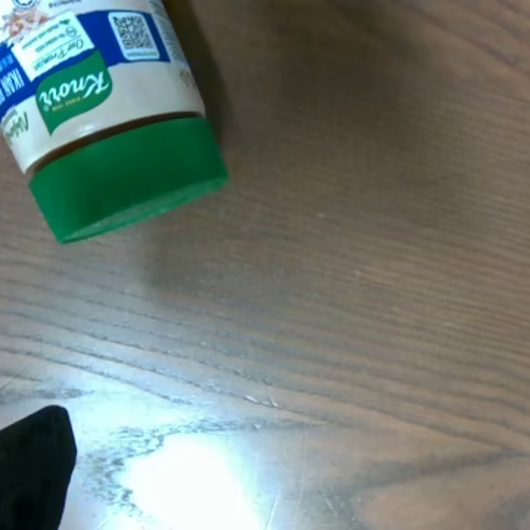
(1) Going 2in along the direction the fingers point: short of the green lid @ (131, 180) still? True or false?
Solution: True.
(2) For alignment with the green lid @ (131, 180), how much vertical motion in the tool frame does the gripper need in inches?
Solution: 1.2in up.
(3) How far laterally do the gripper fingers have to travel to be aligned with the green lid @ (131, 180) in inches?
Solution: 2.0in left.
